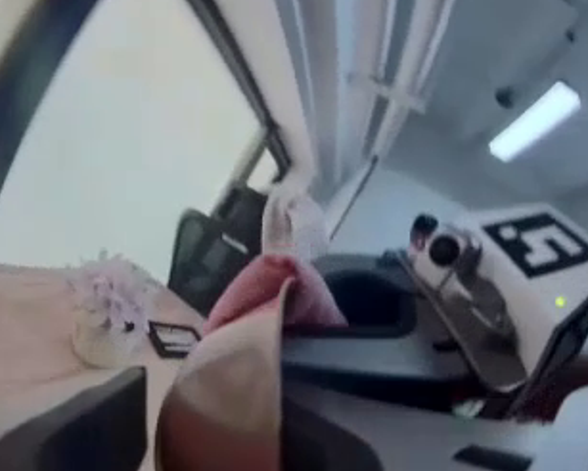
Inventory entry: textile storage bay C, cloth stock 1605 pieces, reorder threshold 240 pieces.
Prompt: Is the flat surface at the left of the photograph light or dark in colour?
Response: Light in colour

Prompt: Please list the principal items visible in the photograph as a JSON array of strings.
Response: ["pink cloth", "pale purple flower-like ornament", "ceiling light", "black-and-white square marker", "white device with a round dark lens-like part"]

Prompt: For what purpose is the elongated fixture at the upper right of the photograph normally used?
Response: Illuminating the room

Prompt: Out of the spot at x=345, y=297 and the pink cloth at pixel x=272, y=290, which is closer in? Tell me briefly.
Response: Pretty sure it's the pink cloth at pixel x=272, y=290.

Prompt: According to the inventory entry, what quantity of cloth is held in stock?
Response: The cloth stock is 1605 pieces.

